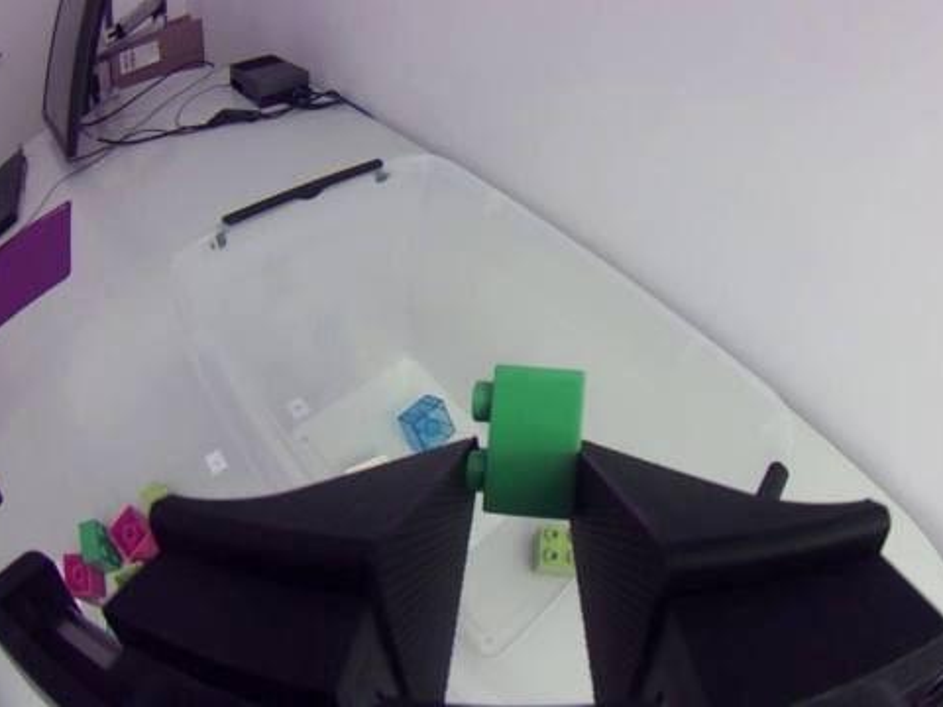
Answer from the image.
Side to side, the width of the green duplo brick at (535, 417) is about 2 cm.
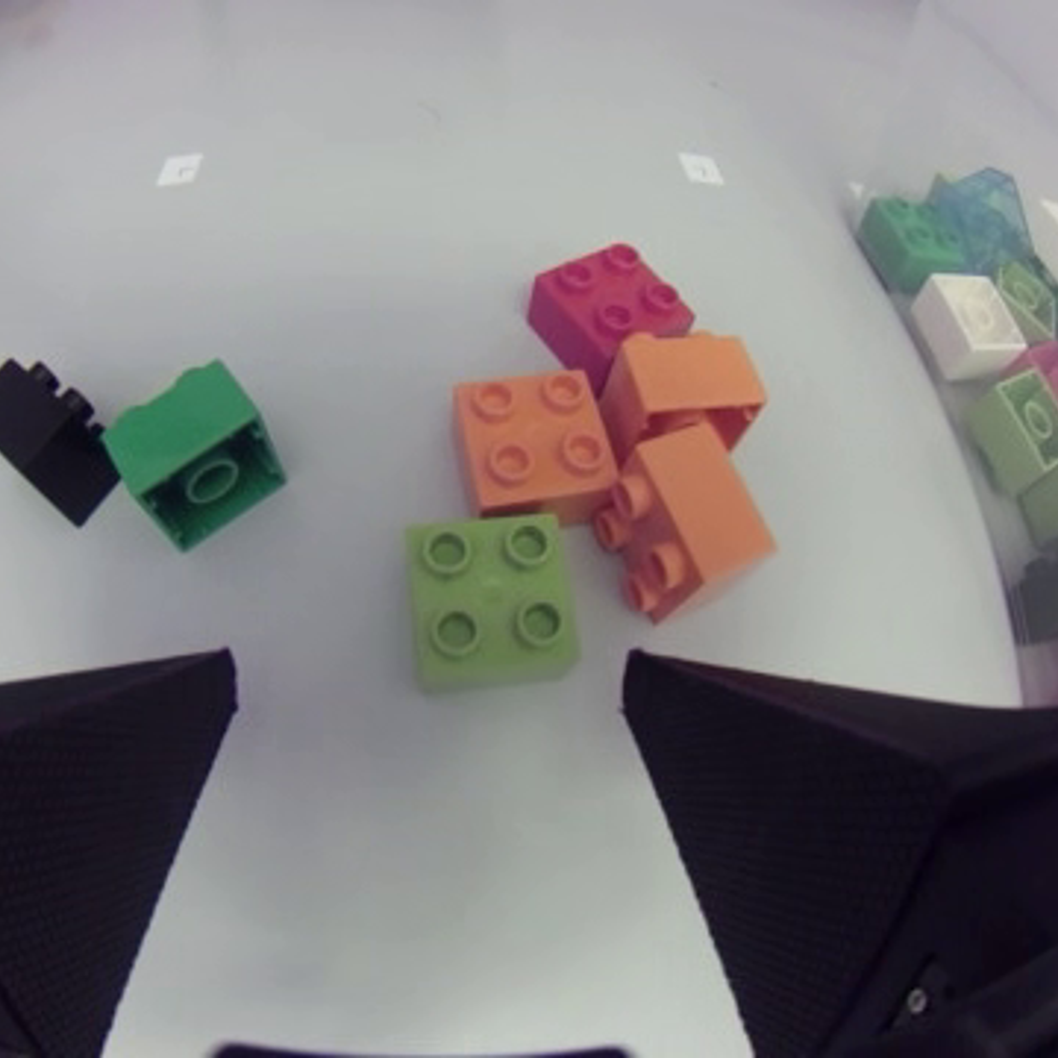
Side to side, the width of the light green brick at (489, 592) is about 3 cm.
